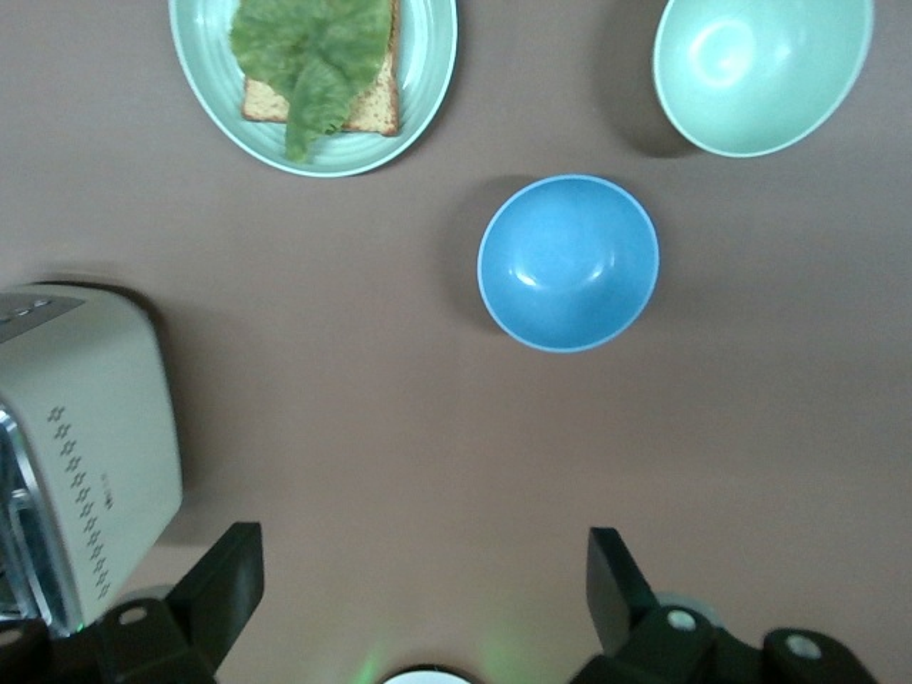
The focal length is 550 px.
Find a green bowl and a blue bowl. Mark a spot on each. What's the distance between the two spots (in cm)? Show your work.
Green bowl: pixel (751, 74), depth ≈ 39.9 cm
Blue bowl: pixel (567, 255), depth ≈ 45.3 cm
Difference in the image plane ≈ 17.5 cm
Depth difference = 45.3 - 39.9 = 5.4 cm
Straight-line distance = √(difference in the image plane² + depth difference²) = √(17.5² + 5.4²) = 18.3 cm
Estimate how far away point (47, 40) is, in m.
0.41
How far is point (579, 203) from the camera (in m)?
0.42
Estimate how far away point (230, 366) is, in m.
0.51
